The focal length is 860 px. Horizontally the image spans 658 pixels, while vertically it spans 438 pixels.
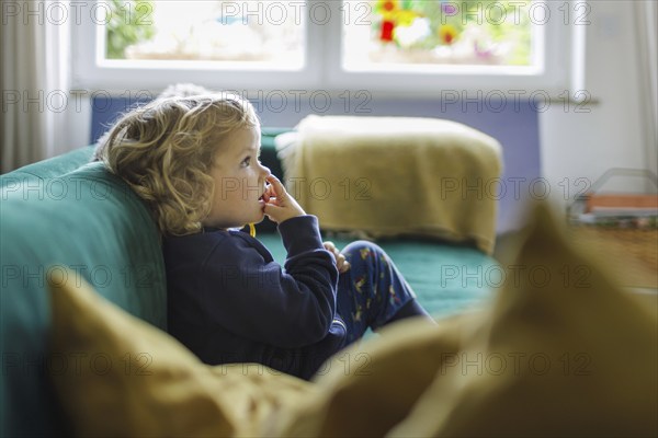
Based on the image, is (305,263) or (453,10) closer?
(305,263)

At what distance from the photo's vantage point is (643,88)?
3.50 m

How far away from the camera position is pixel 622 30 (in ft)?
11.6

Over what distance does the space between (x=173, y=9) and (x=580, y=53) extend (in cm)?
170

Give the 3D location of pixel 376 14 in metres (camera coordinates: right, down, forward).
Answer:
(0.20, -0.87, 3.66)

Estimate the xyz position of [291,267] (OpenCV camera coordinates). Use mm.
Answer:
(-60, 77, 1370)

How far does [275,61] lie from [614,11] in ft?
4.61

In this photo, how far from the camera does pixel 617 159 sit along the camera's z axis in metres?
3.59

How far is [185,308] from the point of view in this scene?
132 centimetres

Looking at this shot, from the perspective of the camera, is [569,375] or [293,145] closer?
[569,375]

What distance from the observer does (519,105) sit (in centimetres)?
358

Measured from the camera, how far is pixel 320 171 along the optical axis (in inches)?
108

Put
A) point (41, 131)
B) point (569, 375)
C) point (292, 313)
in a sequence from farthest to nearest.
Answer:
1. point (41, 131)
2. point (292, 313)
3. point (569, 375)

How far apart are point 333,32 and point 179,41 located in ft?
2.15

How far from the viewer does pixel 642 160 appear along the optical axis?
11.7 ft

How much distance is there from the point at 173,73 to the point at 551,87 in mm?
1574

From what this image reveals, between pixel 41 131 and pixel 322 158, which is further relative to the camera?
pixel 41 131

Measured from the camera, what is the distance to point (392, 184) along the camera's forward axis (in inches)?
109

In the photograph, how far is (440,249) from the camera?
104 inches

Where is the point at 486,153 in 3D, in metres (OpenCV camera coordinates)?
(0.52, -0.21, 2.83)

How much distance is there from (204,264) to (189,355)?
51cm

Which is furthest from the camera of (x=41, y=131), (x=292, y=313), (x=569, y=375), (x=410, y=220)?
(x=41, y=131)

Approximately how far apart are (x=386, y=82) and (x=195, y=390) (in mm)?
3006
